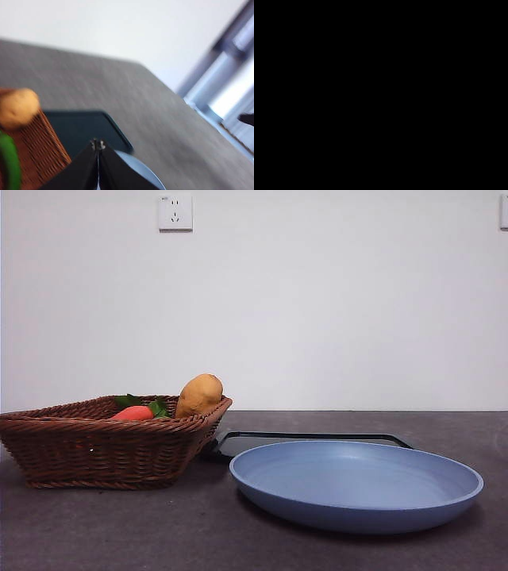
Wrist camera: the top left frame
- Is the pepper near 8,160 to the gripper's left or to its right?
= left
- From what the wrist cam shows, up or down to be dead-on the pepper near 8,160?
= down
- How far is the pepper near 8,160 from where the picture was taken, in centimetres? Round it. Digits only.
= 37
